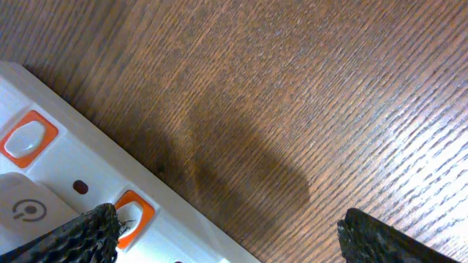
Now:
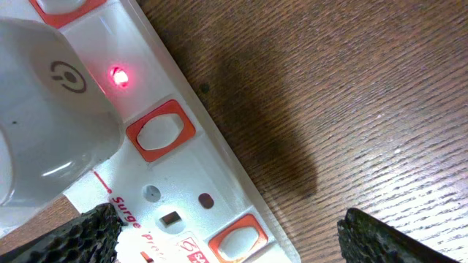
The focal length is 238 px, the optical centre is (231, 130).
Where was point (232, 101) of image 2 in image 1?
[185, 170]
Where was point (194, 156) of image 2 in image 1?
[159, 232]
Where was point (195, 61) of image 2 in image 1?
[145, 149]
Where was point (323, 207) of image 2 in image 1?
[300, 237]
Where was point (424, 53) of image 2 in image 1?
[323, 82]
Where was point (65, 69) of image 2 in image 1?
[26, 204]
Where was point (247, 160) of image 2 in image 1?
[216, 216]
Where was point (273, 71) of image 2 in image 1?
[208, 136]
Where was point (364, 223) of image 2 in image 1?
on the gripper
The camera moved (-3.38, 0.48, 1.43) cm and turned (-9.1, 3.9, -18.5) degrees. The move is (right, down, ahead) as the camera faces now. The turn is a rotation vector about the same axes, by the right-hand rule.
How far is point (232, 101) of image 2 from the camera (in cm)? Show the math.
In image 1: (185, 170)
Lens distortion: small
Without the rotation = (185, 170) rotated by (9.1, -3.9, 18.5) degrees = (164, 113)
Disparity in x = 164 - 232 = -68 px
Pixels from centre = 164 - 231 = -67 px
Depth = (focal length · move right - pixels from centre · move ahead) / disparity = (238 · (-3.38) - (-67) · 1.43) / (-68) = (-804.44 - (-95.81)) / (-68) = -708.63 / (-68) = 10.4 cm
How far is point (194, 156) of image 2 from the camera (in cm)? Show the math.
In image 1: (159, 232)
Lens distortion: small
Without the rotation = (159, 232) rotated by (9.1, -3.9, 18.5) degrees = (122, 163)
Disparity in x = 122 - 194 = -72 px
Pixels from centre = 122 - 231 = -109 px
Depth = (focal length · move right - pixels from centre · move ahead) / disparity = (238 · (-3.38) - (-109) · 1.43) / (-72) = (-804.44 - (-155.87)) / (-72) = -648.57 / (-72) = 9.0 cm
